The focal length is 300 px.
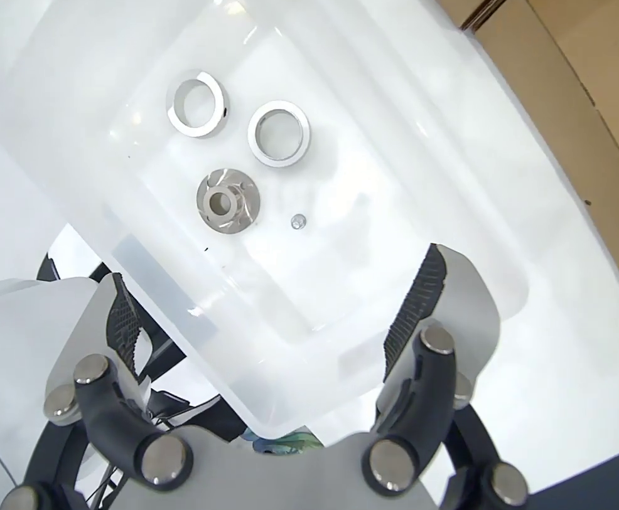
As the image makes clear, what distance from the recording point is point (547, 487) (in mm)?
324

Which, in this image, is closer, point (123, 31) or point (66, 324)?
point (123, 31)

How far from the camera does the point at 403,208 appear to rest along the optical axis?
0.254 meters

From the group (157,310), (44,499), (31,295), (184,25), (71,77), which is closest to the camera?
(44,499)

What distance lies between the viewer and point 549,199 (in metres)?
0.241

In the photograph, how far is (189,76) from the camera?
0.222m

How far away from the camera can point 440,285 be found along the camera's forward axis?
0.315ft

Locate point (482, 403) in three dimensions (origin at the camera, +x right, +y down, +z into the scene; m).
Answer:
(0.168, 0.146, 0.299)

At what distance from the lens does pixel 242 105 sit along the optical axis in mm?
239

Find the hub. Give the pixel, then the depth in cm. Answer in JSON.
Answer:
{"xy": [228, 199], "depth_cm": 24.6}

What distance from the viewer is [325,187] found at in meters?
0.253

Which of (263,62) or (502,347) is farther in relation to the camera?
(502,347)

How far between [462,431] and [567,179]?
23.8 cm

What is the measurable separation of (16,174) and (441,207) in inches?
56.58

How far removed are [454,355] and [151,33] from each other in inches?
12.00

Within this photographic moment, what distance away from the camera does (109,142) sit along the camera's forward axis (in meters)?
0.258

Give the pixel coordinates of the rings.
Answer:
(198, 106)

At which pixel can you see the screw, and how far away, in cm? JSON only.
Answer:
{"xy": [297, 223], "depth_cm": 26.2}

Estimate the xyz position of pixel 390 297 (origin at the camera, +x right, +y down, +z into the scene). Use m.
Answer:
(0.070, 0.039, 0.279)

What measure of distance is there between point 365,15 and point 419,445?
0.862 feet
